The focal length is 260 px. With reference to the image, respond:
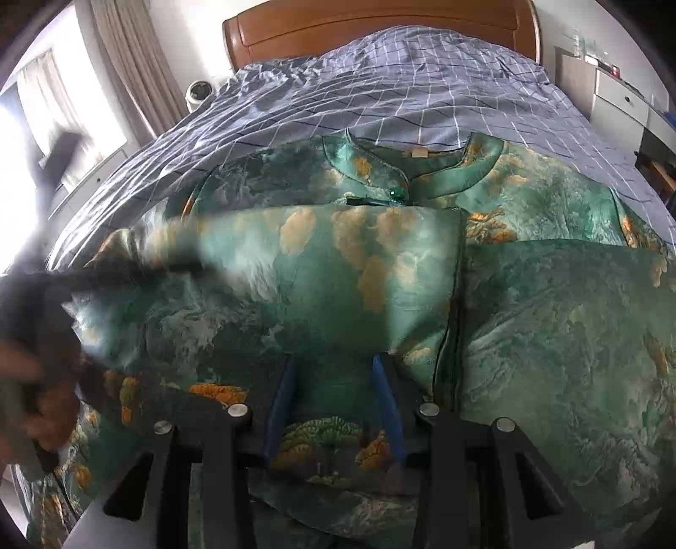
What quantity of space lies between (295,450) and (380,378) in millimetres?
42

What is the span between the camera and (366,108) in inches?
12.82

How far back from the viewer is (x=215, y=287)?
128 mm

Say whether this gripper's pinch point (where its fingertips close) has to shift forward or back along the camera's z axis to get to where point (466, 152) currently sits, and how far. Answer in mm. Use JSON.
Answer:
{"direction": "forward", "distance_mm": 44}

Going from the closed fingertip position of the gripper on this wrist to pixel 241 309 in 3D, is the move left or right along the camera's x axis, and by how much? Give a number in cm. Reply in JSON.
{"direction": "left", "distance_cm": 4.6}

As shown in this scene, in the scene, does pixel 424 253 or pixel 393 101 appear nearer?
pixel 424 253

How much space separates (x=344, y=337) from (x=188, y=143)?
58.6 centimetres

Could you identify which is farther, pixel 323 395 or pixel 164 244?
pixel 164 244

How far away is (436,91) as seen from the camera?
404 millimetres

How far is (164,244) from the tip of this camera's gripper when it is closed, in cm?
12.8

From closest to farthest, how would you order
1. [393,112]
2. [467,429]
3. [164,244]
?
[467,429], [164,244], [393,112]

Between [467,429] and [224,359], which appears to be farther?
[224,359]

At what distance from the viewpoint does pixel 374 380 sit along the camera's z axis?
0.094m

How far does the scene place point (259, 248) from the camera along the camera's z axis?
118 mm

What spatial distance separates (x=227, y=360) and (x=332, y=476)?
6.7 centimetres

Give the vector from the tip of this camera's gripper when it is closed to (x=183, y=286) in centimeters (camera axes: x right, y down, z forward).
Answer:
(-8.8, -3.8, 0.5)

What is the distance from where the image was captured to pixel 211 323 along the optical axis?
0.392ft

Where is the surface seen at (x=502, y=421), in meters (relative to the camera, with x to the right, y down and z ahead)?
(0.051, 0.040, 0.059)

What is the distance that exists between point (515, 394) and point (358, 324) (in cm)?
7.0

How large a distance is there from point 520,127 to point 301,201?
0.362m

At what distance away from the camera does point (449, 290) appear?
9.3cm

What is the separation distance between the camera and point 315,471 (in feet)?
0.248

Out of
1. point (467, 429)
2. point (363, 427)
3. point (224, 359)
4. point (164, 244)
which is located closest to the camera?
point (467, 429)

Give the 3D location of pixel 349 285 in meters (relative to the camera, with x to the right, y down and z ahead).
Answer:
(0.007, -0.002, 0.105)

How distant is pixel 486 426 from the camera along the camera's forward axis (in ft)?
0.201

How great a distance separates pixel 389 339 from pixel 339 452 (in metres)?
0.048

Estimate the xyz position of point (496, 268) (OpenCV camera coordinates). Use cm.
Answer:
(7.9, -1.0, 10.8)
